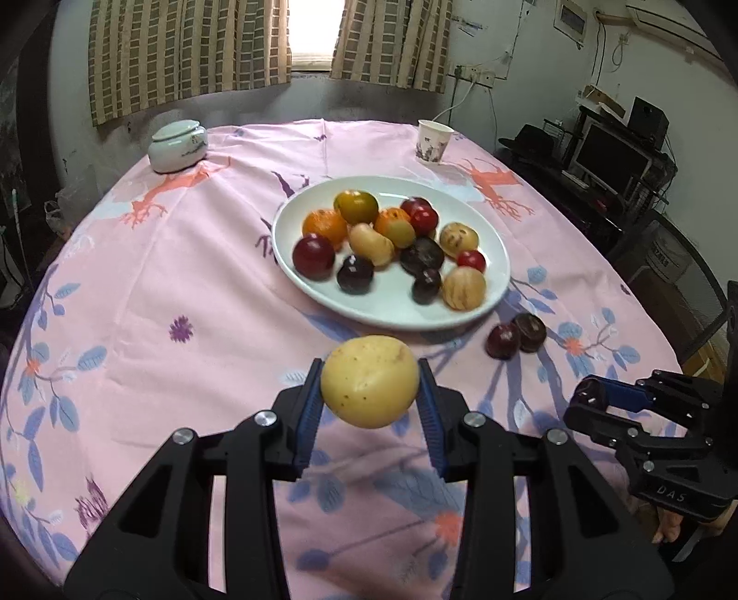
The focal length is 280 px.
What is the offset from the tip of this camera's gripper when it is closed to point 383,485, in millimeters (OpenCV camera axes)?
(10, 89, 22)

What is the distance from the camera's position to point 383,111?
1.059 m

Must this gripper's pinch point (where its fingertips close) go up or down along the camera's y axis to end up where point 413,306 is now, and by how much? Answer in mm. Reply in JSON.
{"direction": "up", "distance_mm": 23}

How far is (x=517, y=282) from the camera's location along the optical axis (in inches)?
12.08

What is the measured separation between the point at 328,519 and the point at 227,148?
0.652 metres

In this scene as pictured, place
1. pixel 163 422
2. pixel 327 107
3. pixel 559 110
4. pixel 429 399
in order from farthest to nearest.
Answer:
1. pixel 559 110
2. pixel 327 107
3. pixel 163 422
4. pixel 429 399

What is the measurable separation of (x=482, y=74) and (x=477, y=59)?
8.0 cm

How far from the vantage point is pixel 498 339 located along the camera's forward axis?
22.5 cm

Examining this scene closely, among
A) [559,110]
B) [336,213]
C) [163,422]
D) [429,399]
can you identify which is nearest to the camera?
[429,399]

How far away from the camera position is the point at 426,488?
0.494 feet

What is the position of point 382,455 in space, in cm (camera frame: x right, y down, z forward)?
(0.9, 10.8, 16.7)

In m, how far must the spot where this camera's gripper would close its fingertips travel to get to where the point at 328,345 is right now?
0.097

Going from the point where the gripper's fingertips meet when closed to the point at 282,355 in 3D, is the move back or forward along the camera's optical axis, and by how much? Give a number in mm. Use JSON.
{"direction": "forward", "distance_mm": 83}

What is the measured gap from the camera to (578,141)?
1.102 m

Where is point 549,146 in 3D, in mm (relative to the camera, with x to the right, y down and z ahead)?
(854, -695, 1008)

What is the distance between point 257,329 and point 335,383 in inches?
6.11

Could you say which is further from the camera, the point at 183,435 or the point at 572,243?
the point at 572,243

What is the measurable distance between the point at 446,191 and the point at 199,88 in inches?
39.29

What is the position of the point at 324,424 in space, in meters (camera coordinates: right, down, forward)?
(-0.031, 0.090, 0.179)

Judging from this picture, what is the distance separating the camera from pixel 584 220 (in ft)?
2.716

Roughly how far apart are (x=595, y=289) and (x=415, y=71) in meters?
1.012

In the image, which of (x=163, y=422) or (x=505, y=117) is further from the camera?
(x=505, y=117)

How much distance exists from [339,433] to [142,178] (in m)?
0.596

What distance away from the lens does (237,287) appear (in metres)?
0.254

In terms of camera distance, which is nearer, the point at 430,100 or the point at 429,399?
the point at 429,399

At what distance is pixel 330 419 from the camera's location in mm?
182

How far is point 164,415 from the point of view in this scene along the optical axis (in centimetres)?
15.8
